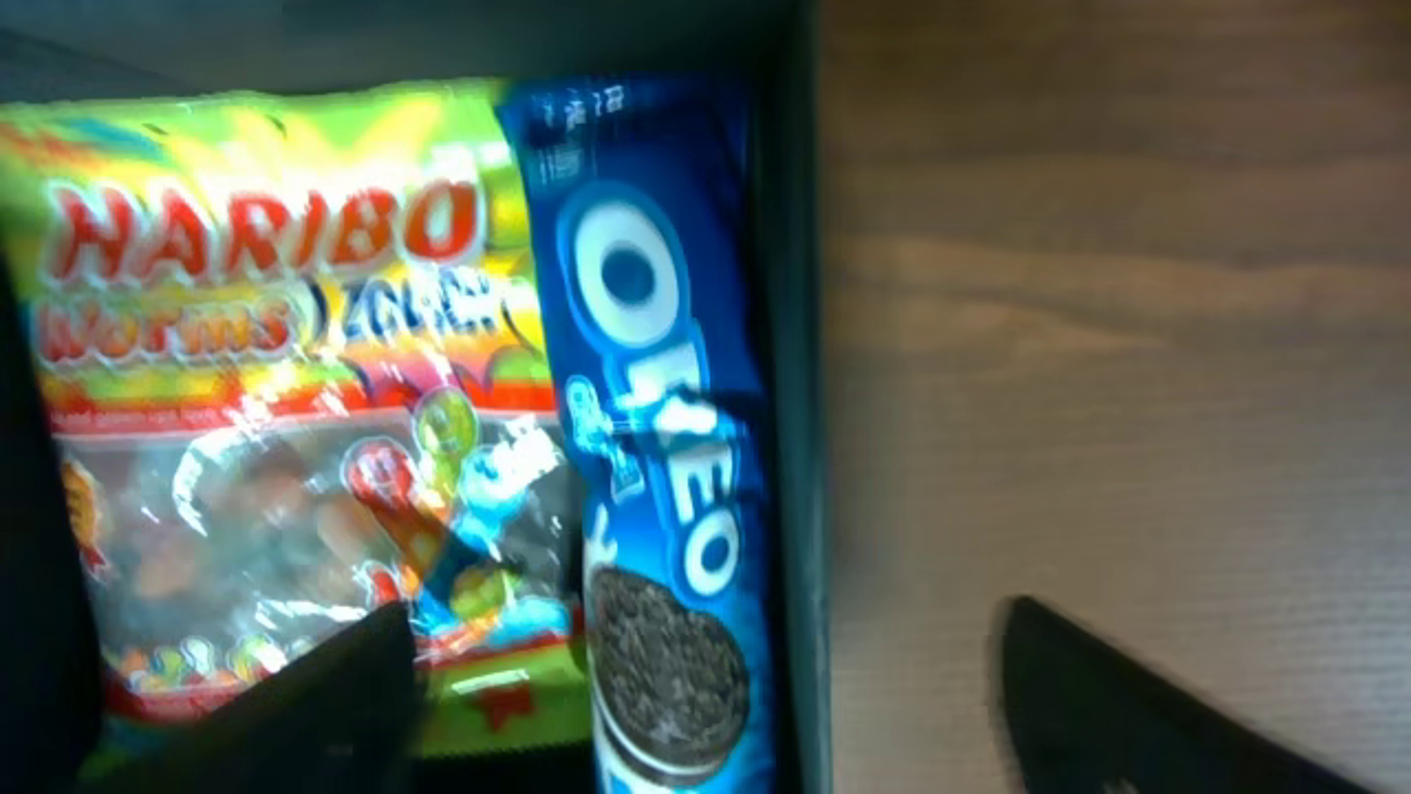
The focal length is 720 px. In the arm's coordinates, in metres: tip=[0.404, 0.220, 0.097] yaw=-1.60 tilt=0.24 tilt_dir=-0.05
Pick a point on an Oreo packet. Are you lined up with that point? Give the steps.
Oreo packet: at (651, 508)
Spot straight below the gripper: (698, 509)
Gap right in the image ~ -0.010 m
Gap up in the image ~ 0.000 m
Image right, in the arm's axes = (cos(yaw), sin(yaw)) = (cos(-1.60), sin(-1.60)) = (-0.029, -1.000)
Image up, in the arm's axes = (-sin(yaw), cos(yaw)) = (1.000, -0.029)
Move = gap right * image right + gap up * image up = -0.010 * (-0.029, -1.000) + 0.000 * (1.000, -0.029) = (0.000, 0.010) m
New position = tip + move = (0.404, 0.220) + (0.000, 0.010) = (0.404, 0.230) m
Length of the move = sqrt(0.000**2 + 0.010**2) = 0.010 m
Lined up (within 0.02 m)? 0.010 < 0.02, so yes
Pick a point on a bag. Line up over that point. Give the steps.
Bag: at (263, 398)
Spot straight below the gripper: (698, 509)
Gap right in the image ~ -0.106 m
Gap up in the image ~ 0.018 m
Image right, in the arm's axes = (cos(yaw), sin(yaw)) = (cos(-1.60), sin(-1.60)) = (-0.029, -1.000)
Image up, in the arm's axes = (-sin(yaw), cos(yaw)) = (1.000, -0.029)
Move = gap right * image right + gap up * image up = -0.106 * (-0.029, -1.000) + 0.018 * (1.000, -0.029) = (0.021, 0.105) m
New position = tip + move = (0.404, 0.220) + (0.021, 0.105) = (0.425, 0.325) m
Length of the move = sqrt(0.021**2 + 0.105**2) = 0.107 m
Lined up to begin with (within 0.02 m)? 0.107 >= 0.02, so no
